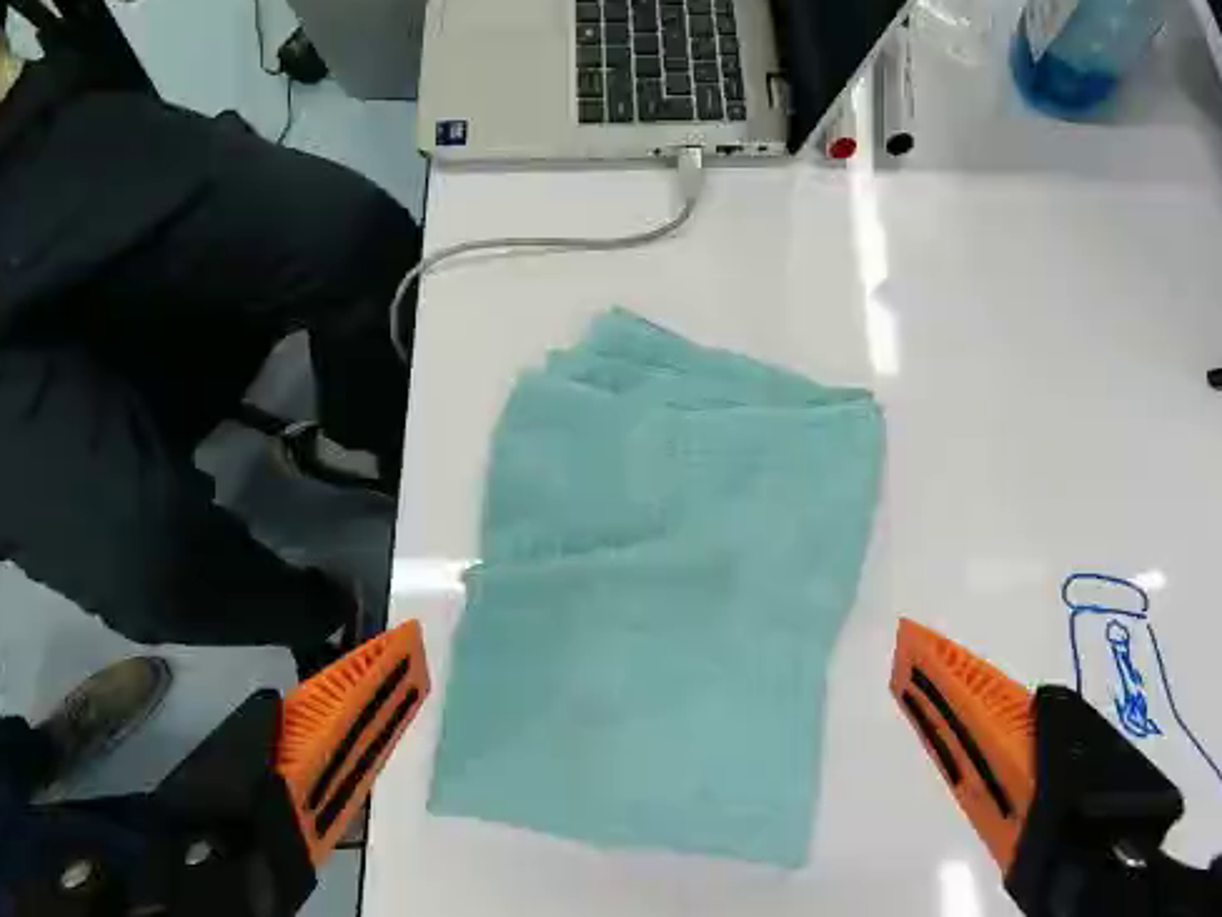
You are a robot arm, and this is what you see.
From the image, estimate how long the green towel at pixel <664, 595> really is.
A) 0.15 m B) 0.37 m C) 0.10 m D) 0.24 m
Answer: D
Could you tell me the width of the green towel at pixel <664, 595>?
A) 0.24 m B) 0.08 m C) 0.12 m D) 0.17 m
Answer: D
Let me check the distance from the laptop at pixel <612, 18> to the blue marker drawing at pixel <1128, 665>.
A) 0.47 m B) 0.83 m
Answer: A
